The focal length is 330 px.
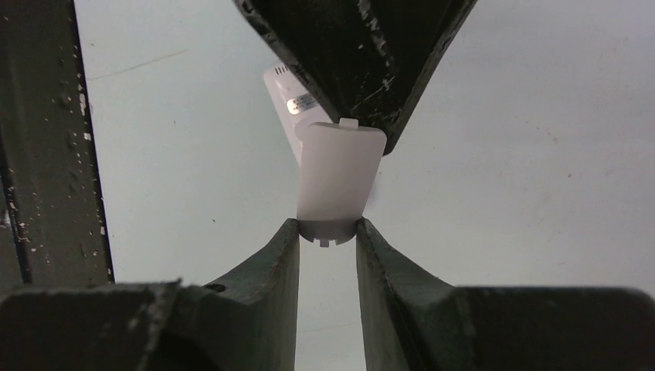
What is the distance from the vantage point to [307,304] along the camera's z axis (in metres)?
0.325

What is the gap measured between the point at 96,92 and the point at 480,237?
14.64 inches

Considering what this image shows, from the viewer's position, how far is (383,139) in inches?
4.50

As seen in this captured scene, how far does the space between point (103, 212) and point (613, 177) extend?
51.3cm

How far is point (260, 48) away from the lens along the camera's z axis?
26.5cm

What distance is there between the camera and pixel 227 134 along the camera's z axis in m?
0.274

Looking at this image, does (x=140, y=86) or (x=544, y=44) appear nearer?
(x=140, y=86)

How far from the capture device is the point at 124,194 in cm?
26.8

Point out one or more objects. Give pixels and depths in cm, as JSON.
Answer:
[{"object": "cover", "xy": [341, 174], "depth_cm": 12.4}]

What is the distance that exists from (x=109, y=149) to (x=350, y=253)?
0.735ft

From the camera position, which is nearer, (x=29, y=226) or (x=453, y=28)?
(x=453, y=28)

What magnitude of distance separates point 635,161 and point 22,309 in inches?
19.91

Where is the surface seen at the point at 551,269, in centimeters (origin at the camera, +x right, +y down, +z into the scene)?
(25.6, 9.5, 38.0)

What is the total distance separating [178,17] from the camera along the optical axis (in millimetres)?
248

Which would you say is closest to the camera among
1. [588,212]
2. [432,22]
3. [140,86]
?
[432,22]

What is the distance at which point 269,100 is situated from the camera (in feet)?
0.904

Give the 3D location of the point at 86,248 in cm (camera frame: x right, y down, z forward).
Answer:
(-20.1, 5.0, 27.0)

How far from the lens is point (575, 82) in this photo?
331mm
